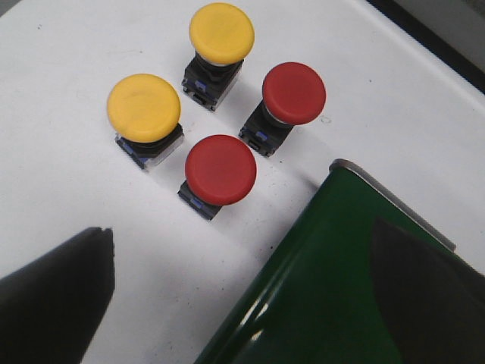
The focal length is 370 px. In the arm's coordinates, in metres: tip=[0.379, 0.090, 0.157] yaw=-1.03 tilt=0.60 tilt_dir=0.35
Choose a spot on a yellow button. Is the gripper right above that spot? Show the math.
Yellow button: at (144, 102)
Going straight down, the gripper lands at: (207, 261)
Error right in the picture ≈ -0.043 m
Error up in the picture ≈ 0.082 m
Picture right, in the arm's axes = (cos(yaw), sin(yaw)) = (cos(-1.03), sin(-1.03)) = (0.515, -0.857)
Picture up, in the arm's axes = (-sin(yaw), cos(yaw)) = (0.857, 0.515)
Move = error right · picture right + error up · picture up = -0.043 · (0.515, -0.857) + 0.082 · (0.857, 0.515) = (0.048, 0.079) m
Target = tip + move = (0.379, 0.090) + (0.048, 0.079) = (0.427, 0.169) m
Distance to move = √(0.048² + 0.079²) = 0.092 m
Lined up (within 0.02 m)? 0.092 ≥ 0.02, so no
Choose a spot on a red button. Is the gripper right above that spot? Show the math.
Red button: at (220, 163)
Going straight down, the gripper lands at: (207, 261)
Error right in the picture ≈ -0.002 m
Error up in the picture ≈ 0.051 m
Picture right, in the arm's axes = (cos(yaw), sin(yaw)) = (cos(-1.03), sin(-1.03)) = (0.515, -0.857)
Picture up, in the arm's axes = (-sin(yaw), cos(yaw)) = (0.857, 0.515)
Move = error right · picture right + error up · picture up = -0.002 · (0.515, -0.857) + 0.051 · (0.857, 0.515) = (0.043, 0.028) m
Target = tip + move = (0.379, 0.090) + (0.043, 0.028) = (0.422, 0.118) m
Distance to move = √(0.043² + 0.028²) = 0.051 m
Lined up (within 0.02 m)? 0.051 ≥ 0.02, so no
